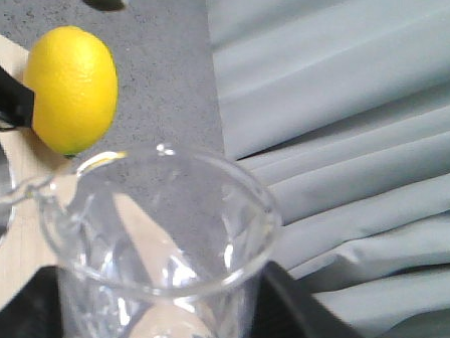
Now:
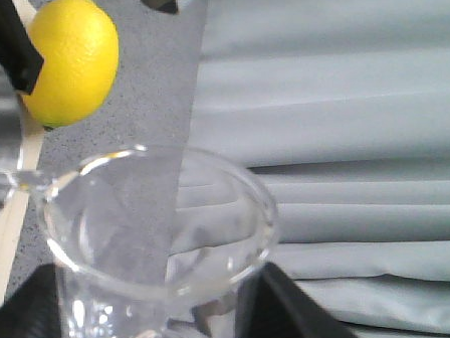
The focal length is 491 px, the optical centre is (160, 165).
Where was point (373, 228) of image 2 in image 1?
[434, 162]
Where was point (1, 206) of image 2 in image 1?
[5, 230]
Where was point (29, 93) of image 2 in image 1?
[30, 126]
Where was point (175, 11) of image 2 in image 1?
[121, 6]
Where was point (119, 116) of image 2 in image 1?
[143, 127]
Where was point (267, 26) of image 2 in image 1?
out of view
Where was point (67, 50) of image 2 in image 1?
[63, 79]
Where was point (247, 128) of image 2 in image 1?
[276, 101]
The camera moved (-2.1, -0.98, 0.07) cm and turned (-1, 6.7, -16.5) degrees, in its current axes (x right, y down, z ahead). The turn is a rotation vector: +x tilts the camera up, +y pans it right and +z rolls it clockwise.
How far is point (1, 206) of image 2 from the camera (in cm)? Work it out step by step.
Same point in image 1: (5, 230)
Lens distortion: small
Without the rotation = (5, 230) rotated by (1, -6.7, 16.5) degrees = (-72, 167)
Disparity in x = -72 - 1 = -73 px
Pixels from centre = -72 - 160 = -232 px
Depth = (focal length * move right - pixels from centre * move ahead) / disparity = (491 * (-2.1) - (-232) * 0.07) / (-73) = (-1031.1 - (-16.24)) / (-73) = -1014.86 / (-73) = 13.9 cm
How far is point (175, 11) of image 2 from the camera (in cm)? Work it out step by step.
Same point in image 1: (121, 6)
Lens distortion: small
Without the rotation = (121, 6) rotated by (1, -6.7, 16.5) degrees = (112, -18)
Disparity in x = 112 - 175 = -63 px
Pixels from centre = 112 - 160 = -48 px
Depth = (focal length * move right - pixels from centre * move ahead) / disparity = (491 * (-2.1) - (-48) * 0.07) / (-63) = (-1031.1 - (-3.36)) / (-63) = -1027.74 / (-63) = 16.3 cm
